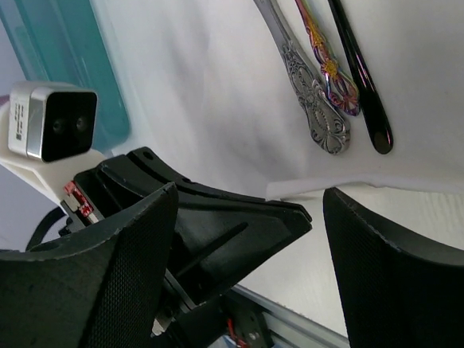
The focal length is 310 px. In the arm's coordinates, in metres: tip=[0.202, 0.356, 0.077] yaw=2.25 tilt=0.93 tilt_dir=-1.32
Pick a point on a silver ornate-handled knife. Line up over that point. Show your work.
Silver ornate-handled knife: pixel (329, 129)
Spot straight below the gripper: (328, 155)
Gap right in the picture ≈ 0.000 m
Gap up in the picture ≈ 0.017 m
Picture right, in the arm's axes = (cos(yaw), sin(yaw)) = (cos(2.25), sin(2.25)) = (-0.628, 0.778)
Picture up, in the arm's axes = (-sin(yaw), cos(yaw)) = (-0.778, -0.628)
Move = gap right × picture right + gap up × picture up = 0.000 × (-0.628, 0.778) + 0.017 × (-0.778, -0.628) = (-0.013, -0.011) m
Goal = tip + move = (0.202, 0.356) + (-0.013, -0.011) = (0.189, 0.345) m
Distance to move = √((-0.013)² + (-0.011)²) = 0.017 m
Lined up before the move (within 0.02 m)? 0.017 < 0.02, so yes
